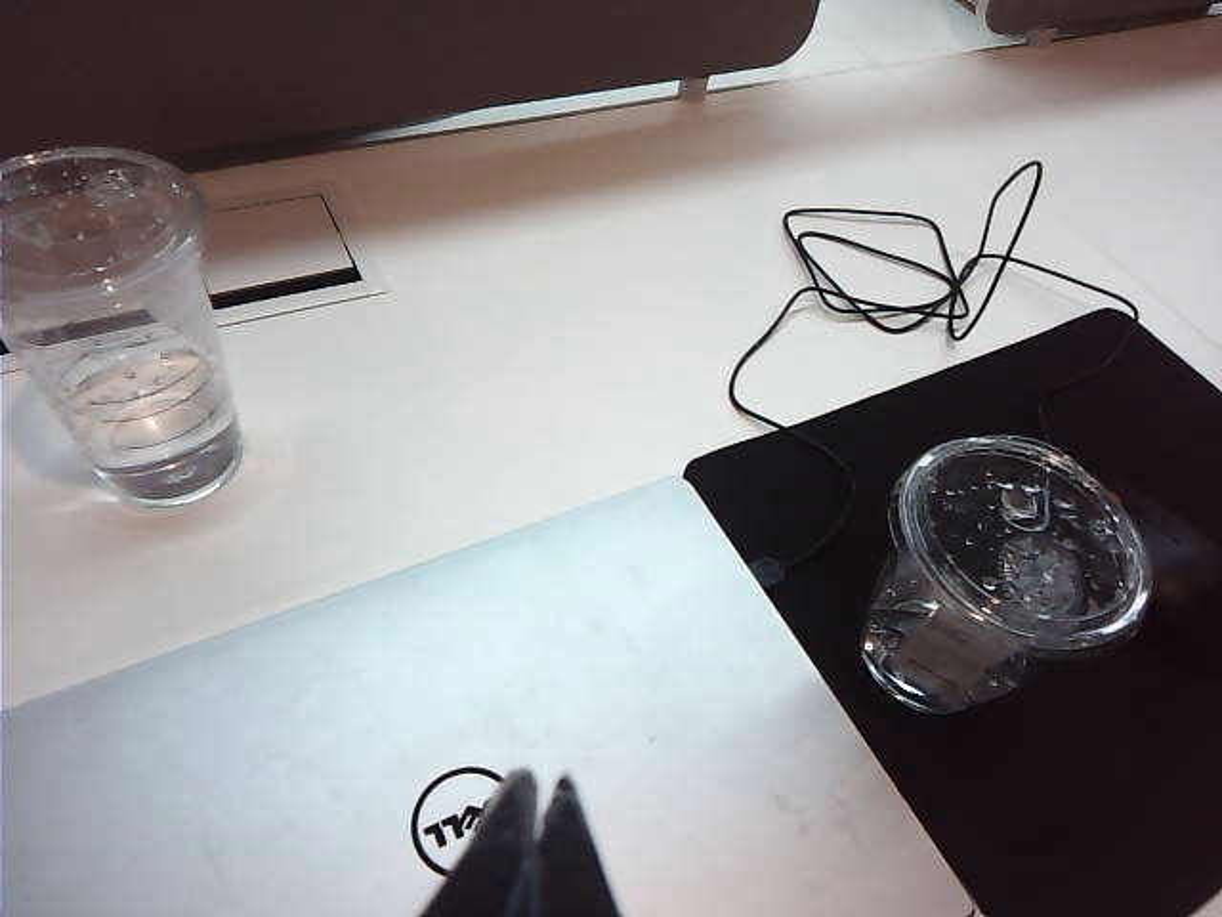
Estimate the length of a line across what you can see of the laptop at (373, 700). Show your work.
Physical size ~ 32.3 cm
Opposite edges: (39, 700), (831, 700)
Size in the image = 831 - 39 = 792 px
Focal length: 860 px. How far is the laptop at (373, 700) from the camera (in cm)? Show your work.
Depth = focal length * physical size / size in the image = 860 * 32.3 / 792 = 35.1 cm
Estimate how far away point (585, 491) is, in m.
0.46
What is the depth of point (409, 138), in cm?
65.0
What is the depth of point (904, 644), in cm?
37.5
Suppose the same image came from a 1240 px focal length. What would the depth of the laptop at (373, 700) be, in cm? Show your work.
Depth = focal length * physical size / size in the image = 1240 * 32.3 / 792 = 50.6 cm
